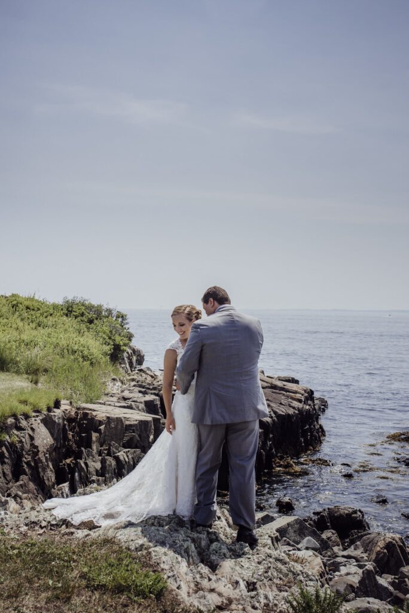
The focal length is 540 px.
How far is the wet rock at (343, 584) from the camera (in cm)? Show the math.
Opposite edges: (329, 585), (357, 585)
Physical span ≈ 36.3 cm
Span in the image = 357 - 329 = 28 px
Distance = focal length · physical span / span in the image = 540 · 36.3 / 28 = 700.1 cm
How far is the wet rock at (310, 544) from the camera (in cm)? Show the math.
Opposite edges: (298, 544), (320, 547)
Physical span ≈ 37.9 cm
Span in the image = √((320 - 298)² + (547 - 544)²) = 22 px
Distance = focal length · physical span / span in the image = 540 · 37.9 / 22 = 930.3 cm
